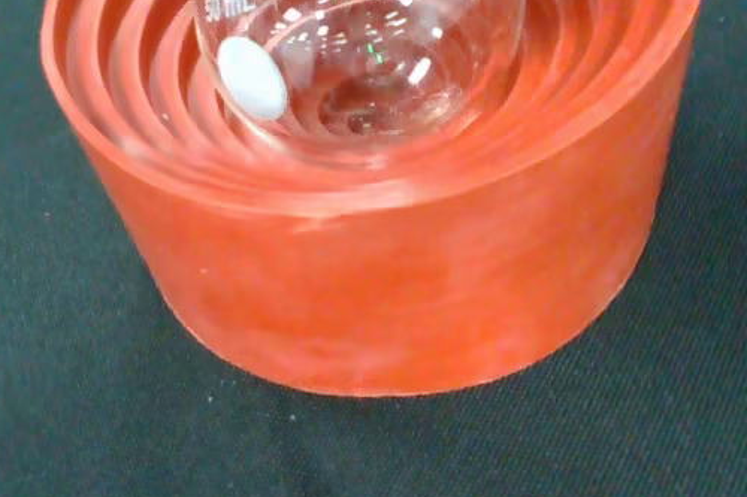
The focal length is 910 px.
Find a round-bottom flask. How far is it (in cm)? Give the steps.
Position in the image: (365, 9)
Endpoints: (199, 30), (520, 30)
Size in the image = 520 − 199 = 321 px
Physical size ≈ 4.7 cm
Depth = focal length × physical size / size in the image = 910 × 4.7 / 321 = 13.3 cm
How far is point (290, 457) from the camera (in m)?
0.142
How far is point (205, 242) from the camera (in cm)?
12.0
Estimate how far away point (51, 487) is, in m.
0.147
